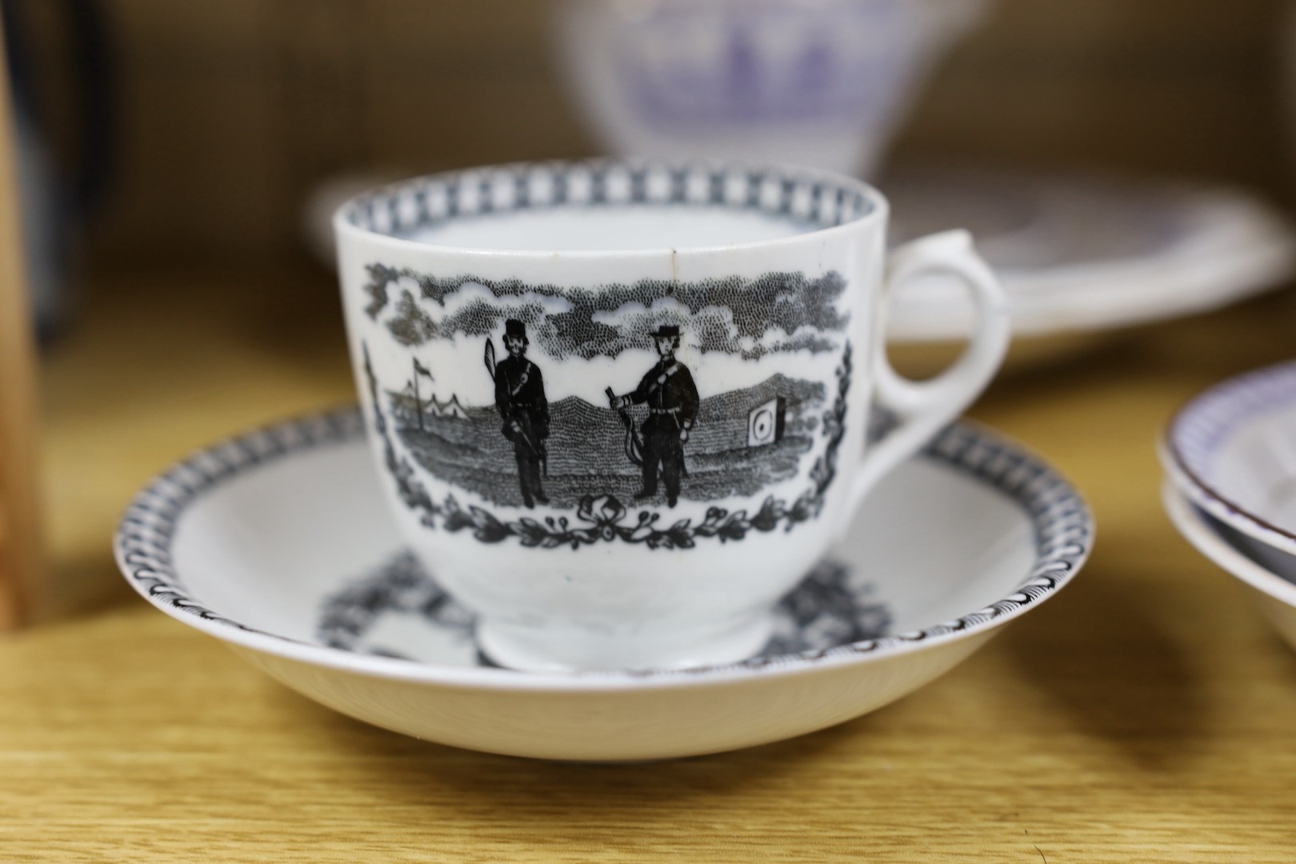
From one end to the other, the teacup handle is roughly 4.6cm.
The white ceramic teacup has a width of 9.1cm.
Comparing how far the white ceramic teacup and the teacup handle are from the camera, the nearer is the white ceramic teacup.
The estimated width of the teacup handle is 1.9cm.
